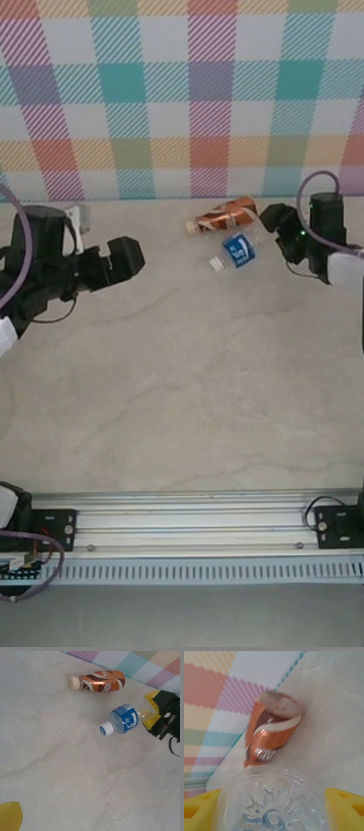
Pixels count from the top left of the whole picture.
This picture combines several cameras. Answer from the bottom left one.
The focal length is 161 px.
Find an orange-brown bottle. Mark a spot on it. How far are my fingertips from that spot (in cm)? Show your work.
Where the fingertips would meet: pixel (101, 809), depth ≈ 9.3 cm
Orange-brown bottle: pixel (100, 681), depth ≈ 43.2 cm
Ahead = object depth - fingertip depth = 43.2 - 9.3 = 33.9 cm
Right of the fingertips ≈ 0.1 cm
Down from the fingertips ≈ -21.8 cm
Distance = √(ahead² + right² + down²) = √(33.9² + 0.1² + (-21.8)²) = 40.3 cm
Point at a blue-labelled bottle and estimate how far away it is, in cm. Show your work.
Position in the image: (124, 720)
Edges: (100, 731), (136, 711)
Span in the image = √((136 - 100)² + (731 - 711)²) = 41 px
Real span ≈ 9.6 cm
Distance = focal length × real span / span in the image = 161 × 9.6 / 41 = 37.7 cm
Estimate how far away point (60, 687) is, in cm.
41.2
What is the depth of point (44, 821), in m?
0.307
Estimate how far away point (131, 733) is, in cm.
51.7
